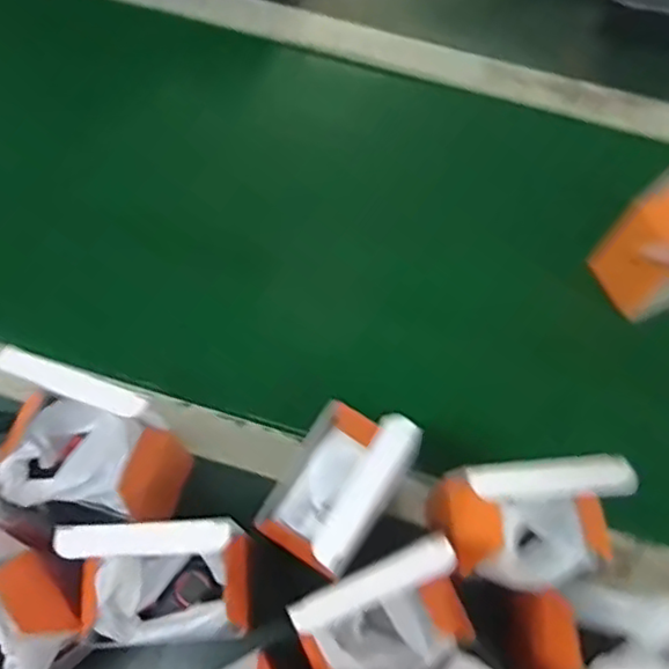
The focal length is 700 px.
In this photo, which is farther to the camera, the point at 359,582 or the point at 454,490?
the point at 454,490

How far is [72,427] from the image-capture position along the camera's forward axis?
0.47m

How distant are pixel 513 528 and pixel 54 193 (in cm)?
74.5

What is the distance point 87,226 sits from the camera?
96.6 centimetres

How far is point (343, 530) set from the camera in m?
0.39

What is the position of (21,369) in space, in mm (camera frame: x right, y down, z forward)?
(-185, 21, 416)

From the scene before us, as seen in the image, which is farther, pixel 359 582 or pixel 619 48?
pixel 619 48

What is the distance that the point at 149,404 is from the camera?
1.377 feet

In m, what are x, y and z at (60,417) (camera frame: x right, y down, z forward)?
(-0.183, 0.055, 0.471)

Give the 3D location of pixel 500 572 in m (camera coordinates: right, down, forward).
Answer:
(0.104, 0.148, 0.438)

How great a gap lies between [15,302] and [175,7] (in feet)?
1.52

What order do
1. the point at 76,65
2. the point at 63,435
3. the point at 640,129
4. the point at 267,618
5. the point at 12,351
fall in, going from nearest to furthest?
1. the point at 12,351
2. the point at 63,435
3. the point at 267,618
4. the point at 640,129
5. the point at 76,65

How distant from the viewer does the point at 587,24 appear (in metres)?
0.76

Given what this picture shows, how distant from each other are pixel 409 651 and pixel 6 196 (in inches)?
29.23

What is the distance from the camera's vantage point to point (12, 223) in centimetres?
90.0

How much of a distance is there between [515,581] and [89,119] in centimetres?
74.3

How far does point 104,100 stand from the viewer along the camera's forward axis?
2.881 feet

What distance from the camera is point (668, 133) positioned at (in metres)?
0.72

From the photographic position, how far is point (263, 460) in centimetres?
57.9

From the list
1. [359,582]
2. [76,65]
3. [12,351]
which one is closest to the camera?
[359,582]

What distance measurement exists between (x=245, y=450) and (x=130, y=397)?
0.18 m

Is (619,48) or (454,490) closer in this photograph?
(454,490)

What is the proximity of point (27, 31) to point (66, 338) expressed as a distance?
435 mm
